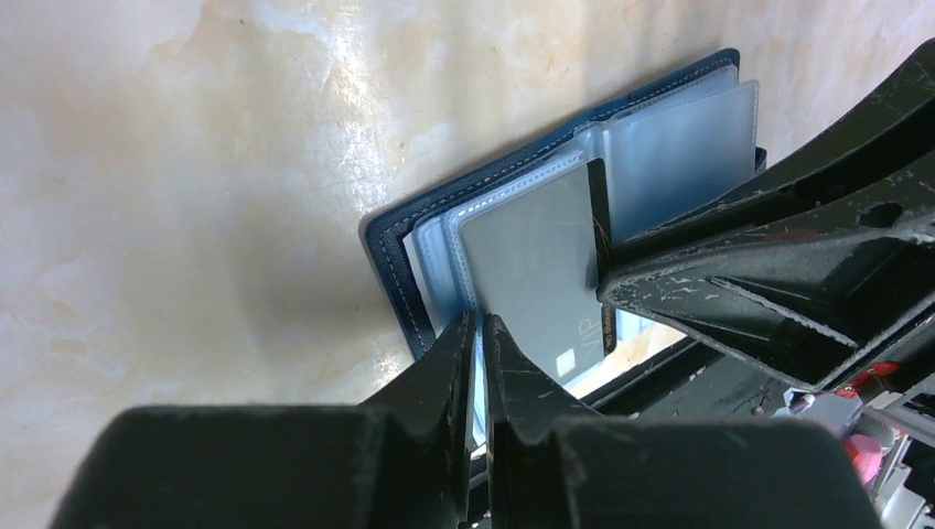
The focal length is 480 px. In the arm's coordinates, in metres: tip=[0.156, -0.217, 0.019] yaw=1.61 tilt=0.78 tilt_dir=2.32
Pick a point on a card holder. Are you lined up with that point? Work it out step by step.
Card holder: pixel (388, 251)
Where the gripper would land if lowered straight down: (458, 314)
Gap right in the picture ≈ -0.025 m
Gap up in the picture ≈ 0.029 m
Picture right, in the arm's axes = (cos(yaw), sin(yaw)) = (cos(1.61), sin(1.61)) = (-0.039, 0.999)
Picture up, in the arm's axes = (-sin(yaw), cos(yaw)) = (-0.999, -0.039)
Move = gap right · picture right + gap up · picture up = -0.025 · (-0.039, 0.999) + 0.029 · (-0.999, -0.039) = (-0.028, -0.026) m
Goal = tip + move = (0.156, -0.217) + (-0.028, -0.026) = (0.128, -0.243) m
Length of the move = √((-0.028)² + (-0.026)²) = 0.038 m
Lined up (within 0.02 m)? 0.038 ≥ 0.02, so no
